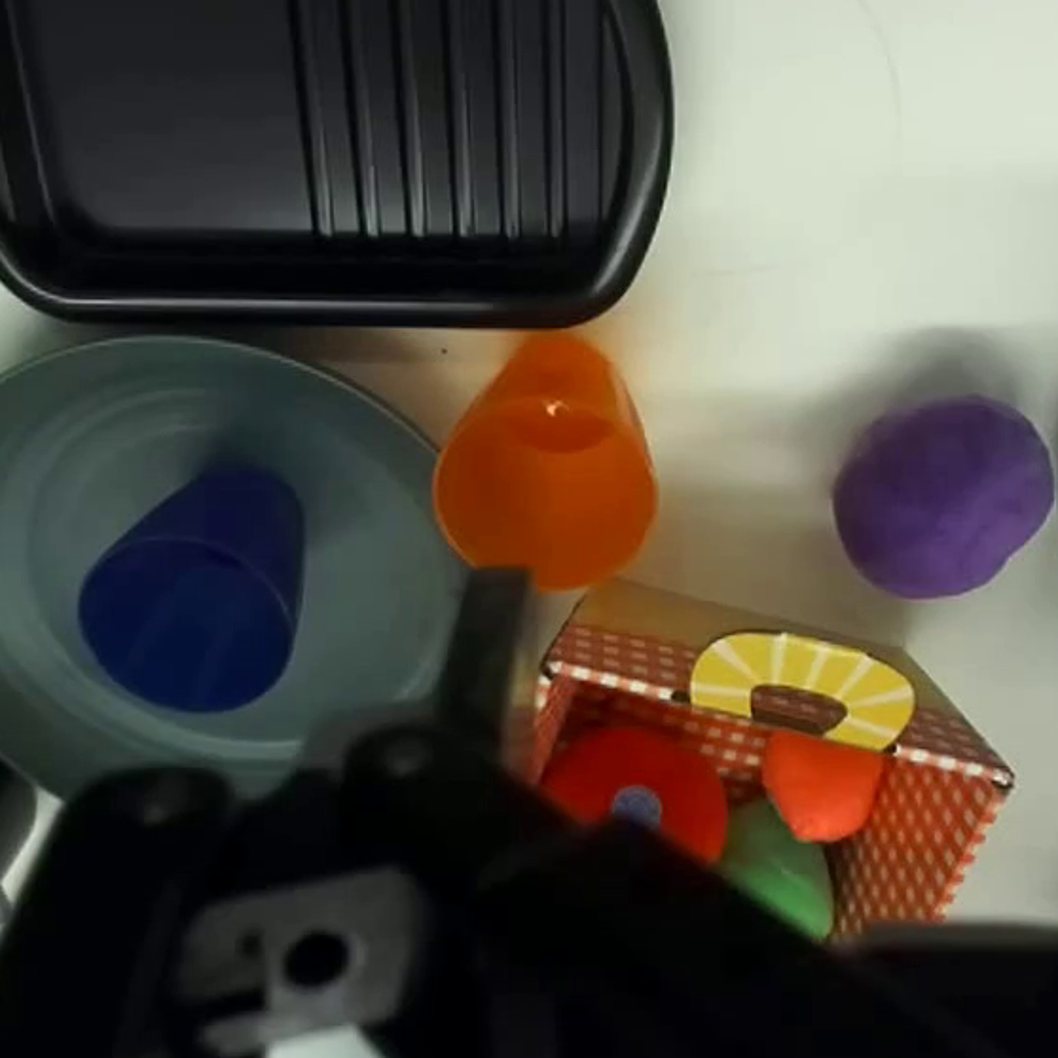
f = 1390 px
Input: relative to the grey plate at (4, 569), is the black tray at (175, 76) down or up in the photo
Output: Up
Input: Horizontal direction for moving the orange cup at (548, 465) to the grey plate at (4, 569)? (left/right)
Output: Left
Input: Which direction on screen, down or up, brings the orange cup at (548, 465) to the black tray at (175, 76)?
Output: Up
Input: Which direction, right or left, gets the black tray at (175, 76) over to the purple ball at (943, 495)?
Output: Right
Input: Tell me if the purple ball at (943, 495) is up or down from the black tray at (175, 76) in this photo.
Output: Down
